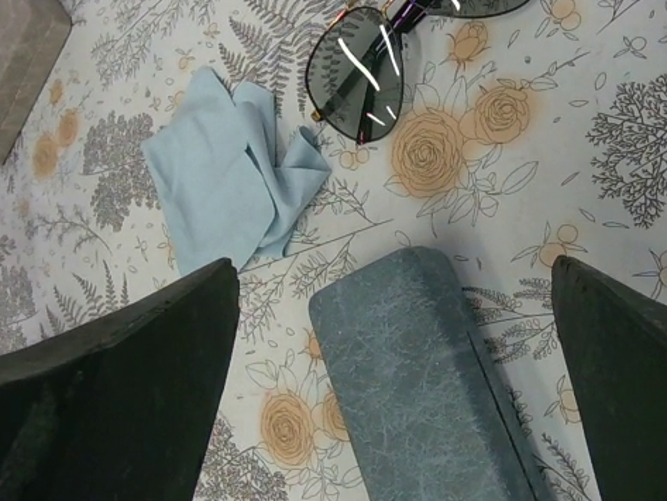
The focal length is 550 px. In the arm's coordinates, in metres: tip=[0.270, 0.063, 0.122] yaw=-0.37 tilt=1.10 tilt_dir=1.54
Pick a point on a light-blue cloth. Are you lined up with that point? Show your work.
Light-blue cloth: at (231, 203)
Spot straight below the gripper: (531, 272)
Offset right in the image ≈ -0.174 m
Offset up in the image ≈ 0.041 m
Image right, in the arm's axes = (cos(yaw), sin(yaw)) = (cos(-0.37), sin(-0.37)) = (0.932, -0.362)
Image up, in the arm's axes = (-sin(yaw), cos(yaw)) = (0.362, 0.932)
Move = offset right × image right + offset up × image up = -0.174 × (0.932, -0.362) + 0.041 × (0.362, 0.932) = (-0.147, 0.101) m
Goal = tip + move = (0.270, 0.063) + (-0.147, 0.101) = (0.123, 0.164) m
Length of the move = √((-0.147)² + 0.101²) = 0.178 m
Lined up (within 0.02 m)? 0.178 ≥ 0.02, so no
